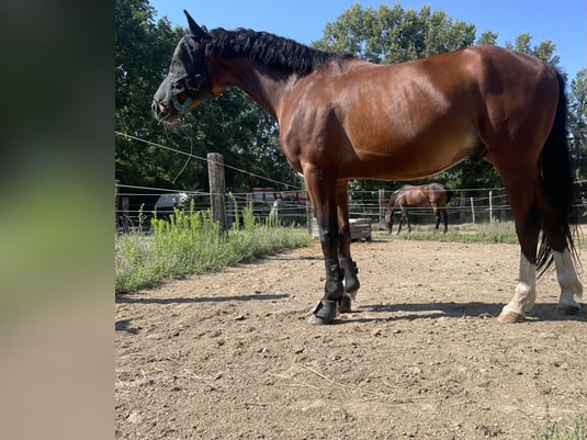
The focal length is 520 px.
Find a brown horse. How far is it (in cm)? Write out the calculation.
Position in the image: (399, 136)
Endpoints: (172, 60), (571, 192)
Span in the image = sqrt((571 - 172)^2 + (192 - 60)^2) = 420 px
Real span ≈ 250.0 cm
Distance from the camera = focal length * real span / span in the image = 520 * 250.0 / 420 = 309.5 cm
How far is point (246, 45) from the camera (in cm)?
356.7
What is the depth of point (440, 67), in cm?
298.0
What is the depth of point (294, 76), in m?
3.481
